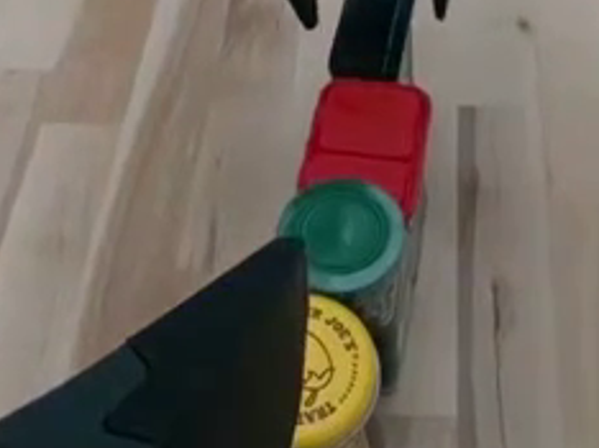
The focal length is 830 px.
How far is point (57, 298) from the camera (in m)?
0.39
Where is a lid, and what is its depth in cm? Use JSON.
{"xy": [341, 354], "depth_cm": 25.9}
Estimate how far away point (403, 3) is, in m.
0.38
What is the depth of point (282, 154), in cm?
43.1
